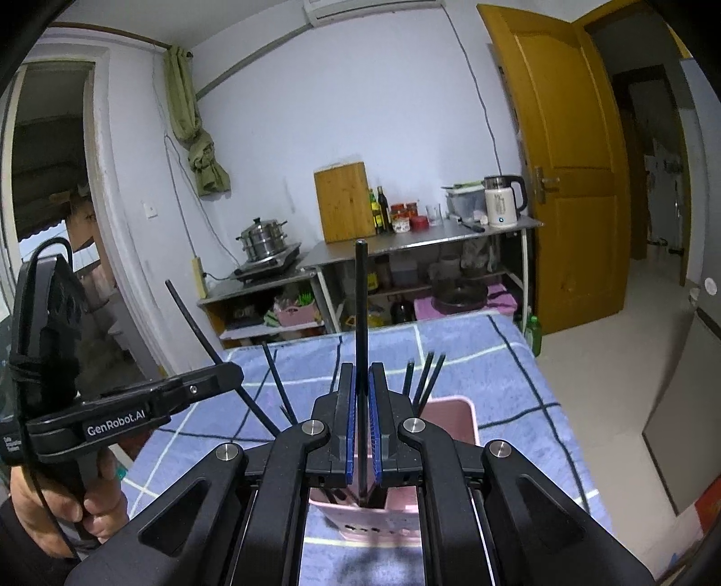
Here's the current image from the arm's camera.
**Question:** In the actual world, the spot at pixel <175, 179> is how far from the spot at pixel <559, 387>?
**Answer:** about 2334 mm

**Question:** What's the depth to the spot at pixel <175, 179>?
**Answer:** about 1239 mm

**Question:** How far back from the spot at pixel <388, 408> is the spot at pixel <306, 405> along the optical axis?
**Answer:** about 370 mm

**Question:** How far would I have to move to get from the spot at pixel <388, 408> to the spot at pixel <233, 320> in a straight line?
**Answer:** about 1644 mm

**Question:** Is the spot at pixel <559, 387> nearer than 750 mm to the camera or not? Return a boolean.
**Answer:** false

